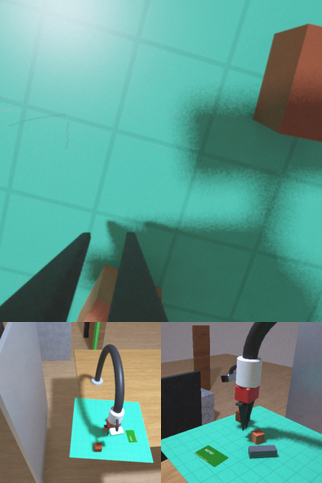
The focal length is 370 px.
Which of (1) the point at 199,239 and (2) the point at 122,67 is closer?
(2) the point at 122,67

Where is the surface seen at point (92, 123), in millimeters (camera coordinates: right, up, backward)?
(-32, 17, -173)

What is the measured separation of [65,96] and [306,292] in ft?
0.515

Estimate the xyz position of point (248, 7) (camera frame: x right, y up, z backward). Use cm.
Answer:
(3.8, 6.7, -16.1)

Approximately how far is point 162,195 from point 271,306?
8.5cm

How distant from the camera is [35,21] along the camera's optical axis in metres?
0.162

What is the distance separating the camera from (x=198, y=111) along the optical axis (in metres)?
0.172

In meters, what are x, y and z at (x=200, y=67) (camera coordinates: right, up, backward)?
(0.018, 0.042, -0.167)

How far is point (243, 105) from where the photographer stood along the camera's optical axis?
17.2 cm

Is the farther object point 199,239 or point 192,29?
point 199,239

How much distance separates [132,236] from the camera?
0.152 m

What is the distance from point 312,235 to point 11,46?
169 mm

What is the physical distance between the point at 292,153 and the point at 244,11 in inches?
2.70

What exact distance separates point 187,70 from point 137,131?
3.6cm

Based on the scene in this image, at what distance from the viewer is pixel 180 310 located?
0.647 feet

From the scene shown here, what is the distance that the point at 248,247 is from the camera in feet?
0.620

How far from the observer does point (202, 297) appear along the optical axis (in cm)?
19.6

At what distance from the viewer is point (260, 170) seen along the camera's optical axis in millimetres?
179

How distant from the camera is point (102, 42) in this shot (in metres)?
0.164

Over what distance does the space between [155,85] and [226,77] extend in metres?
0.032
